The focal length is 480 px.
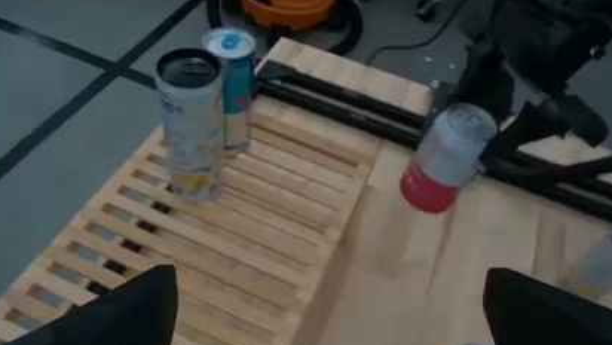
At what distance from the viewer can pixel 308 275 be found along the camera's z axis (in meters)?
0.471

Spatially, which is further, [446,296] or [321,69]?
[321,69]

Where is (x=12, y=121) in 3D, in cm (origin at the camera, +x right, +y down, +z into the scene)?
(-114.8, -20.0, 186.3)

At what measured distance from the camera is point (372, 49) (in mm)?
2531

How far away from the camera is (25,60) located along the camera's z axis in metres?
2.114

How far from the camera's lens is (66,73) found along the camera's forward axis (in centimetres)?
209.2

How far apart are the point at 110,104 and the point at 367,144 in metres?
1.491

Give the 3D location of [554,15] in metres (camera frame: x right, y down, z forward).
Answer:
(0.224, -0.141, 0.448)

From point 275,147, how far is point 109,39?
2021 millimetres

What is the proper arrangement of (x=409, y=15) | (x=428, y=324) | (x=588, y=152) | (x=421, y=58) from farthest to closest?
(x=409, y=15) → (x=421, y=58) → (x=588, y=152) → (x=428, y=324)

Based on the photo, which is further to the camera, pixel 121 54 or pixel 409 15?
pixel 409 15

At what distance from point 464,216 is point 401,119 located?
0.711ft

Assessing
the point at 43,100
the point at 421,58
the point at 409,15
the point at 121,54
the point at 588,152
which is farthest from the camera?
the point at 409,15

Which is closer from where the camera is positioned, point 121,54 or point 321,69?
point 321,69

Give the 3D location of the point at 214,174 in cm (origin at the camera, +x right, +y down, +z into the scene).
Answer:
(-9.3, 0.3, 48.6)

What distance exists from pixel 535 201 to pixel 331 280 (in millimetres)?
395

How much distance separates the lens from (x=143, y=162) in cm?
54.0

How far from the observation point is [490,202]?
0.799 metres

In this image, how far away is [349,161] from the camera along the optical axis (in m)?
0.583

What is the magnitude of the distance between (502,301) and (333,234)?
1.352ft

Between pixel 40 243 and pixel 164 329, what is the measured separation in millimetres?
1671

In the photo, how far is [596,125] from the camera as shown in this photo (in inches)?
16.42

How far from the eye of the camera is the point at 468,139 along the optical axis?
0.495m
